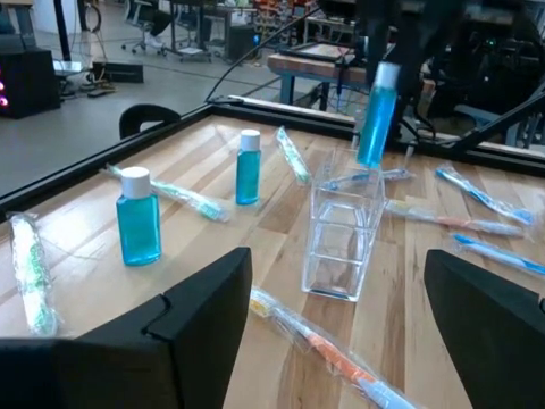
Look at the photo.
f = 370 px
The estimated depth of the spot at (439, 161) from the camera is sixty-seven centimetres.
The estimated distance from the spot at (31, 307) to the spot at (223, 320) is twenty-eight centimetres.
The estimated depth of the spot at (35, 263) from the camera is thirty-four centimetres.
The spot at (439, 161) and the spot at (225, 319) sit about sixty-eight centimetres from each other.
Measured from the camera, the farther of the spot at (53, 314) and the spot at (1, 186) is the spot at (1, 186).
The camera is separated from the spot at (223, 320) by eight centimetres.
